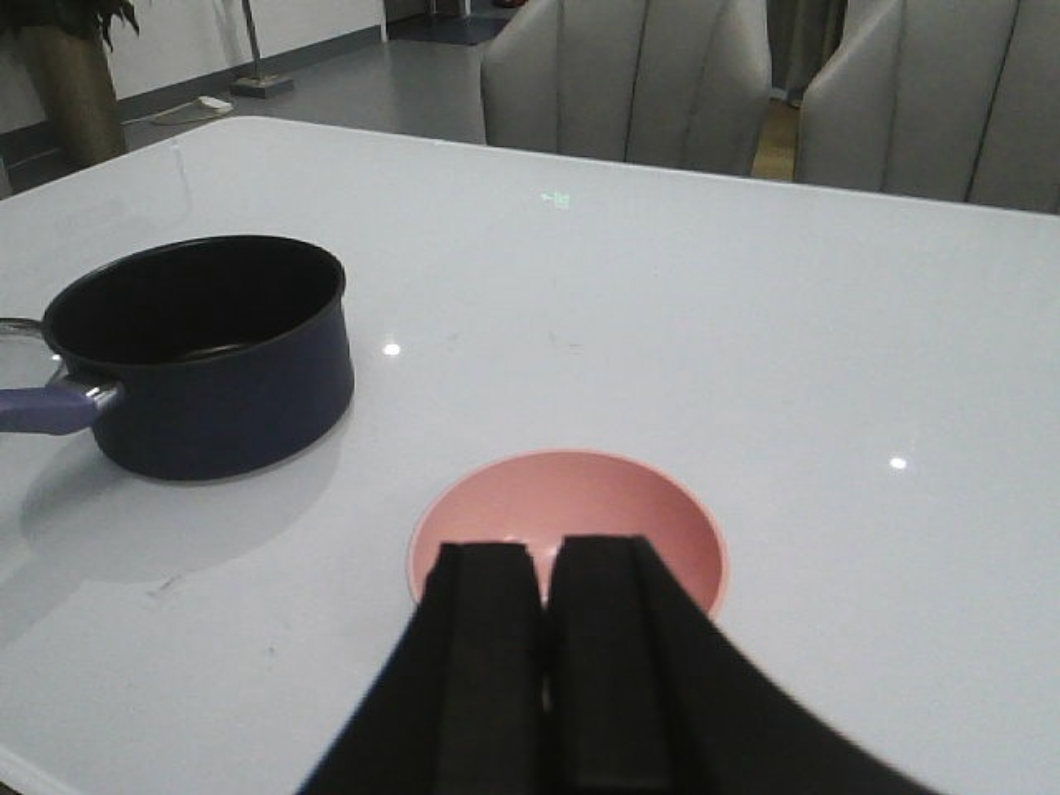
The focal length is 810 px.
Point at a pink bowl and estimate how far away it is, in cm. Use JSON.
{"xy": [539, 497], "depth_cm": 40.3}
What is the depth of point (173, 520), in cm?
45.1
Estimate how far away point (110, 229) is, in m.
0.812
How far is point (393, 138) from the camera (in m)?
1.042
